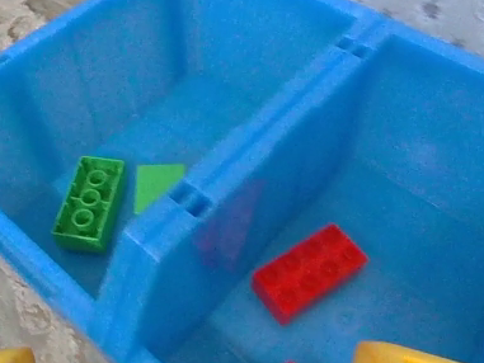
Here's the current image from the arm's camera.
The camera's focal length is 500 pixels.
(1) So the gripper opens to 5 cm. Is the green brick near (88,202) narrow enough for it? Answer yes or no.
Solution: yes
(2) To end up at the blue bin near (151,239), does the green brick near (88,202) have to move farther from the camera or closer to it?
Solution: closer
